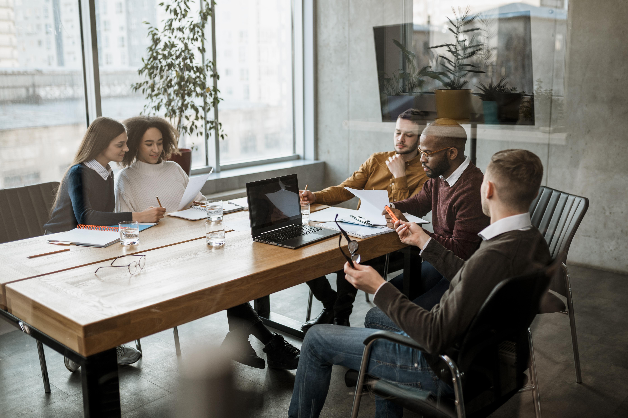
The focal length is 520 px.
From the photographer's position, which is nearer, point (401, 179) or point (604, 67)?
point (604, 67)

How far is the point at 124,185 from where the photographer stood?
113 inches

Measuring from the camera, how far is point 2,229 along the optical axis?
2688 millimetres

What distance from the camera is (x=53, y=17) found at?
3650 mm

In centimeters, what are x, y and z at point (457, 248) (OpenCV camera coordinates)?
(60, 17, 220)

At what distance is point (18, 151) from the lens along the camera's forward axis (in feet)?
11.9

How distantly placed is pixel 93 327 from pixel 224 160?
2522mm

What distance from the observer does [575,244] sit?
7.81ft

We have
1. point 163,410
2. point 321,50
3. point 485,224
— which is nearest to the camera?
point 485,224

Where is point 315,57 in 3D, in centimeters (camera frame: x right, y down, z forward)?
(1, -99, 341)

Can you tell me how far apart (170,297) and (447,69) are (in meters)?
1.77

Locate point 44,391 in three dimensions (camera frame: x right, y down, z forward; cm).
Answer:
(-118, 80, 229)

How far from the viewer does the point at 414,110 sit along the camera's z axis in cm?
279

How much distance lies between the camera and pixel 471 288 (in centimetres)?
138

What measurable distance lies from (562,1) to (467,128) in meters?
0.65

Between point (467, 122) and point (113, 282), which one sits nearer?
point (113, 282)

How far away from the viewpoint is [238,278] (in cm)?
170

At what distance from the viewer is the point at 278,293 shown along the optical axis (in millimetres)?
3361

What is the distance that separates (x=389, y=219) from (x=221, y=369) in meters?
1.08

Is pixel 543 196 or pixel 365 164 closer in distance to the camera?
pixel 543 196

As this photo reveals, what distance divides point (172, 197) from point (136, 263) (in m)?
1.17

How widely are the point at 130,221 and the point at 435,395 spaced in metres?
1.36

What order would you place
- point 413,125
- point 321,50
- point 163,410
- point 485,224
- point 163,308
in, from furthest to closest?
1. point 321,50
2. point 413,125
3. point 163,410
4. point 485,224
5. point 163,308
